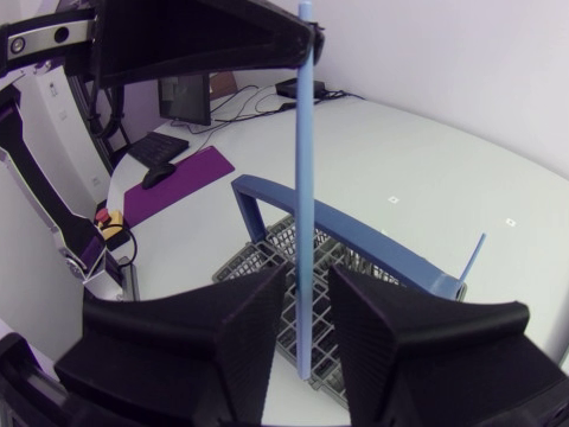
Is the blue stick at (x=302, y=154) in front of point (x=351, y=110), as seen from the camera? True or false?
true
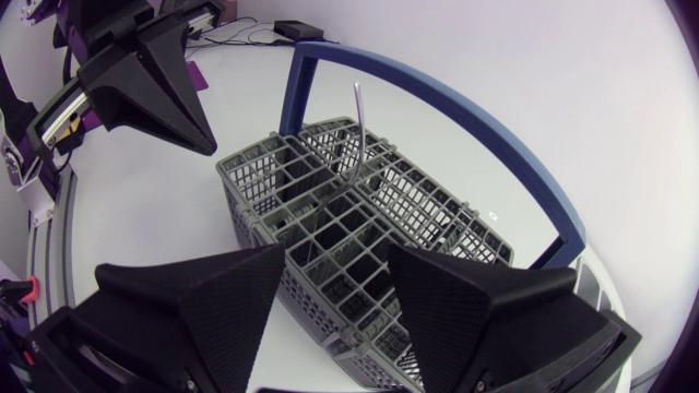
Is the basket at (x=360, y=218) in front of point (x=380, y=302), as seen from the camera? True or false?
false
